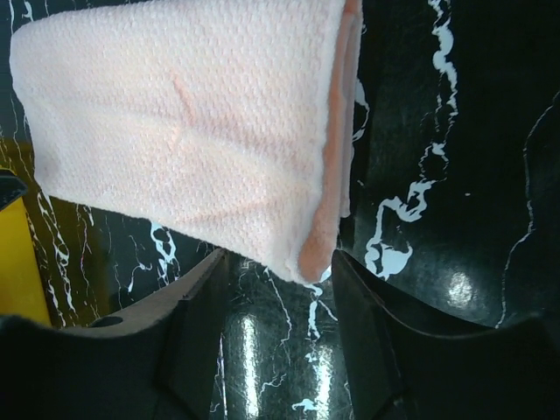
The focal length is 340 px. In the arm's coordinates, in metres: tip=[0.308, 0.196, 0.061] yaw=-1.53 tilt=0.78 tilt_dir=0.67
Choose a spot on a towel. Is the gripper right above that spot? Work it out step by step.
Towel: pixel (195, 117)
Going straight down, the gripper lands at: (306, 240)
Gap right in the picture ~ -0.072 m
Gap up in the picture ~ 0.060 m
Picture right, in the arm's axes = (cos(yaw), sin(yaw)) = (cos(-1.53), sin(-1.53)) = (0.041, -0.999)
Picture up, in the arm's axes = (-sin(yaw), cos(yaw)) = (0.999, 0.041)
Move = gap right * picture right + gap up * picture up = -0.072 * (0.041, -0.999) + 0.060 * (0.999, 0.041) = (0.057, 0.074) m
Target = tip + move = (0.308, 0.196) + (0.057, 0.074) = (0.365, 0.270) m
Length of the move = sqrt(0.057**2 + 0.074**2) = 0.093 m
Lined up (within 0.02 m)? 0.093 >= 0.02, so no
